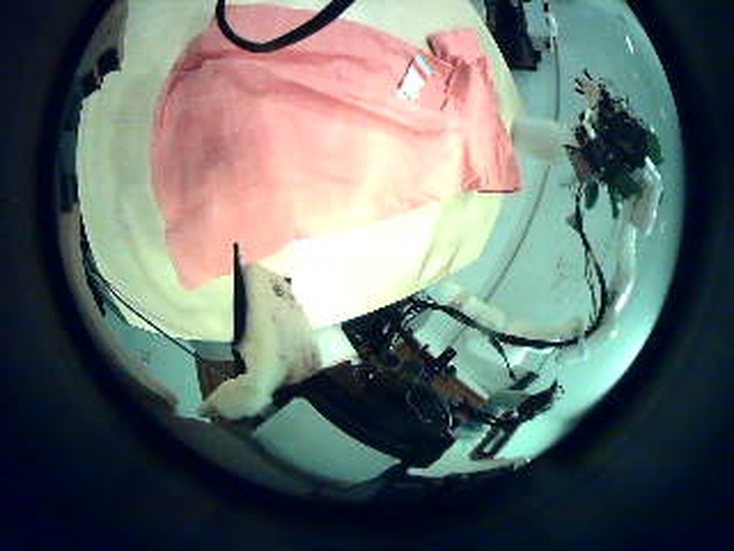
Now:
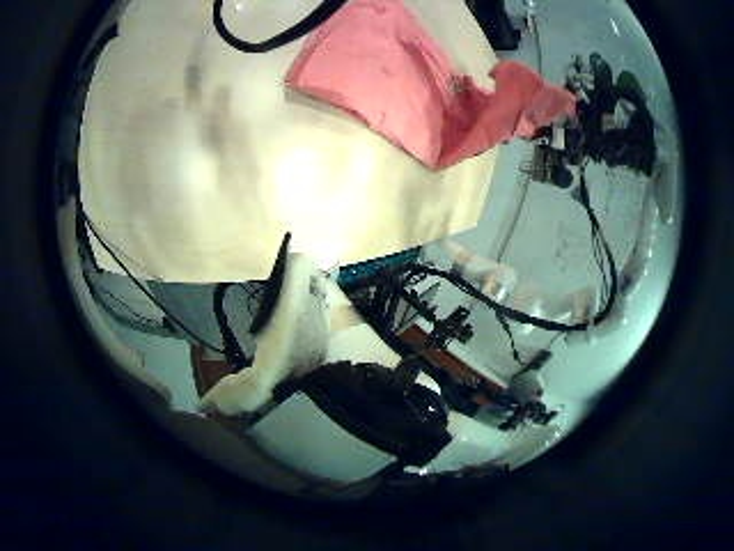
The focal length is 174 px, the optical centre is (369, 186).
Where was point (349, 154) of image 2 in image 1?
[358, 245]
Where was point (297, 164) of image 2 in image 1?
[308, 263]
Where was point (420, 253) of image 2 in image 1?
[420, 290]
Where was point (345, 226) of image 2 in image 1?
[351, 294]
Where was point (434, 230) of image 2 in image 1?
[435, 276]
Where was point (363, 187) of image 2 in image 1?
[370, 265]
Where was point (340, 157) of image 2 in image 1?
[349, 249]
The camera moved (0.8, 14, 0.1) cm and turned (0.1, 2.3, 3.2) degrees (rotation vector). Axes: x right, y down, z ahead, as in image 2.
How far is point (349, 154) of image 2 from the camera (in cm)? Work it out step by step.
In image 1: (358, 245)
Lens distortion: small
Without the rotation = (358, 245) rotated by (-0.1, -2.3, -3.2) degrees = (354, 246)
Parallax in y = 246 - 154 = 92 px
Pixels from centre = 246 - 186 = 60 px
Depth = (focal length * move down - pixels from centre * move ahead) / parallax = (174 * 14 - 60 * 0.1) / 92 = (2436 - 6) / 92 = 2430 / 92 = 26.4 cm
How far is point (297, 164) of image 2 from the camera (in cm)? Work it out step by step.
In image 1: (308, 263)
Lens distortion: too large to triangulate
Estimated depth: about 21.4 cm
